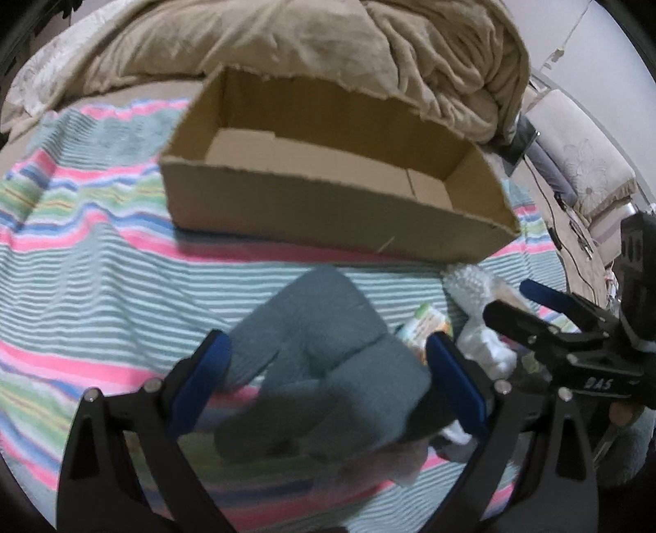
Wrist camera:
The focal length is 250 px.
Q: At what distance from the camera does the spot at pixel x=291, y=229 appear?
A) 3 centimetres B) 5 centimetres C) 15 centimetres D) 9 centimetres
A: C) 15 centimetres
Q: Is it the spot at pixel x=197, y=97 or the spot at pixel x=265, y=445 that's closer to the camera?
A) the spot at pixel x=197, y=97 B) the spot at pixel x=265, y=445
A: B) the spot at pixel x=265, y=445
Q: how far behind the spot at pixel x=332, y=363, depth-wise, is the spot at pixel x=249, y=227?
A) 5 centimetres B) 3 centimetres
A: A) 5 centimetres
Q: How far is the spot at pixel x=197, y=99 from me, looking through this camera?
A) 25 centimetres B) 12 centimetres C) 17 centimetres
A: B) 12 centimetres
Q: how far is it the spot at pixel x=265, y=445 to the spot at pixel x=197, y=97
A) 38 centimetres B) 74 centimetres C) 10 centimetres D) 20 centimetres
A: D) 20 centimetres
